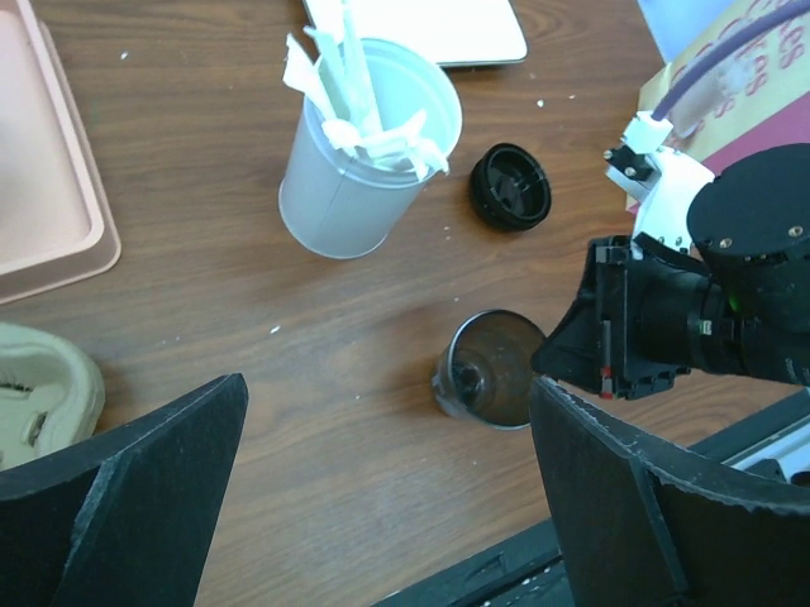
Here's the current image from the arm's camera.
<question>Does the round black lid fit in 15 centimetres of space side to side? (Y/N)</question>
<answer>Y.</answer>
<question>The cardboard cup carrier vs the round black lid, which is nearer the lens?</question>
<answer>The cardboard cup carrier.</answer>
